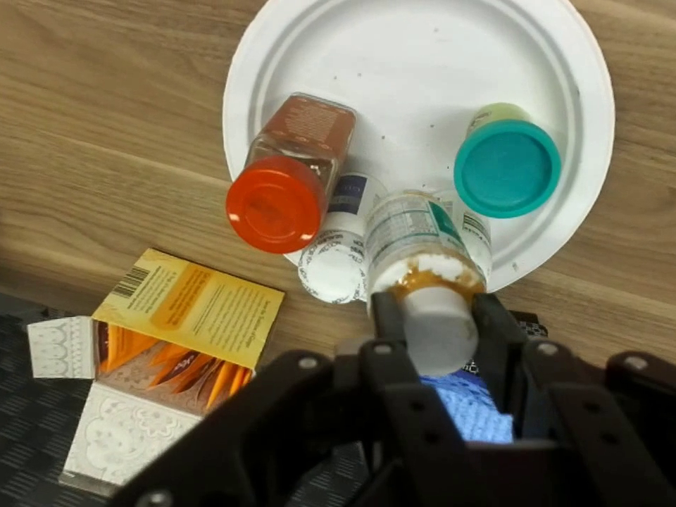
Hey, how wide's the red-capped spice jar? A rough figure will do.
43 millimeters
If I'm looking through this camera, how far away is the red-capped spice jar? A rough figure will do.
224 millimeters
